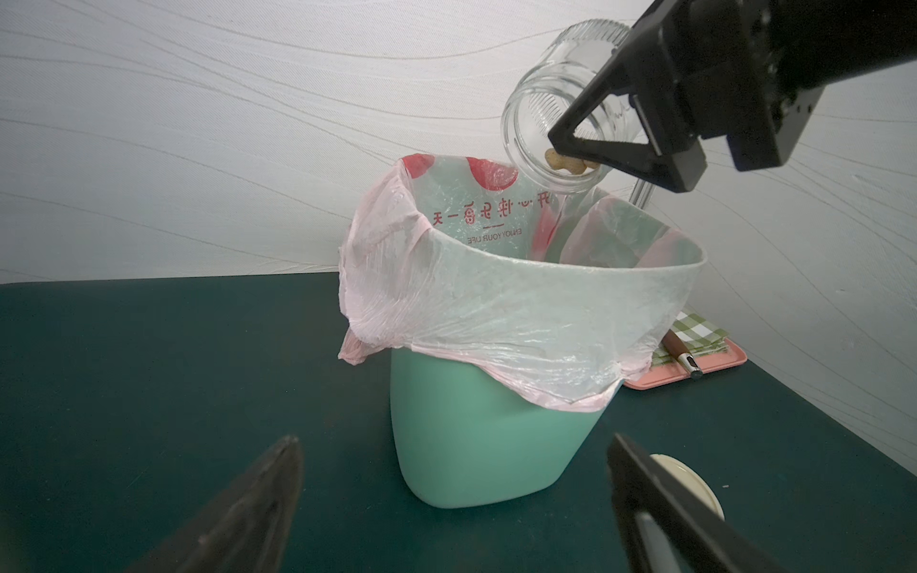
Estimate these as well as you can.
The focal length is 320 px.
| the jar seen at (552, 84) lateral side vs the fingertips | Right |
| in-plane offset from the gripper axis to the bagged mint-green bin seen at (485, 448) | 0.024 m to the right and 0.130 m down |
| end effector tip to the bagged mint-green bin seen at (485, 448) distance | 0.165 m |
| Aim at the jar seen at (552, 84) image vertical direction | Up |
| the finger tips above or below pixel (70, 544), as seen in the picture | Above |
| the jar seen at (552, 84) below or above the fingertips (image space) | Above |
